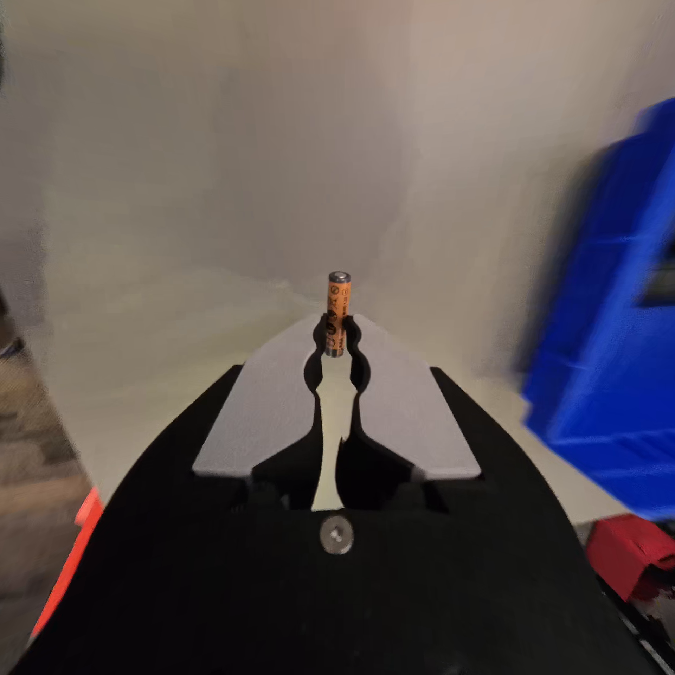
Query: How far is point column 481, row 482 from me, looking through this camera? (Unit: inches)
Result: ~2.4in.
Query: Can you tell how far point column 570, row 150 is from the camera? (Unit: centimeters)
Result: ~17.3cm.
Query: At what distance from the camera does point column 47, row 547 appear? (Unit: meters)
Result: ~1.164m.
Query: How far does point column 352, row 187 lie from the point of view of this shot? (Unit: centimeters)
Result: ~16.2cm.
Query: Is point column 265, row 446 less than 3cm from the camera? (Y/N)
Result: N.
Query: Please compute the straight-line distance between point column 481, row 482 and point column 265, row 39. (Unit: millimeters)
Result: ~194mm.
